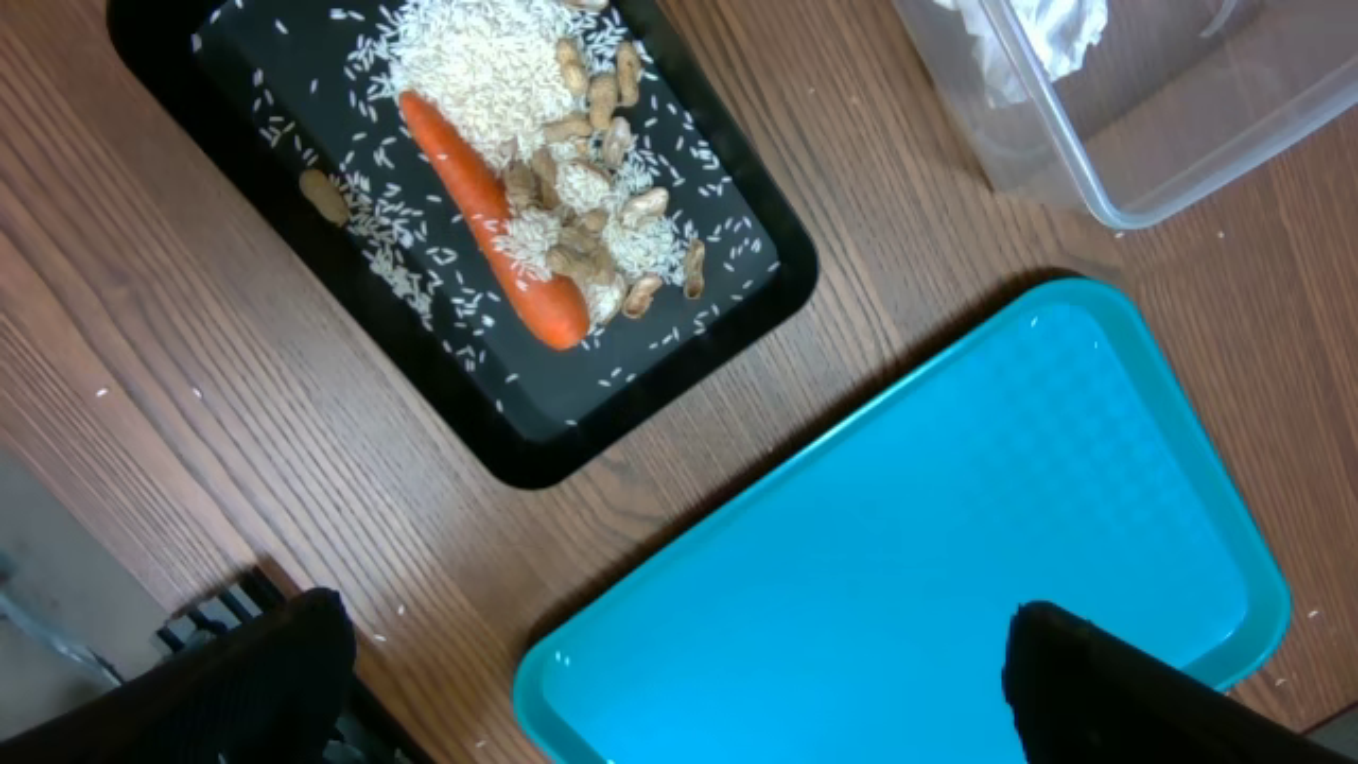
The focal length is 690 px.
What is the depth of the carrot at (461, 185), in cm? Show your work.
Physical size ≈ 13.5 cm
Edges: (399, 101), (578, 341)
Apparent size = √((578 − 399)² + (341 − 101)²) = 299 px
Depth = focal length × physical size ÷ apparent size = 690 × 13.5 ÷ 299 = 31.2 cm
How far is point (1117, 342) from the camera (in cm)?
37.5
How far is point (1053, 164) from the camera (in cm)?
27.9
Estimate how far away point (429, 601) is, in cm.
39.1
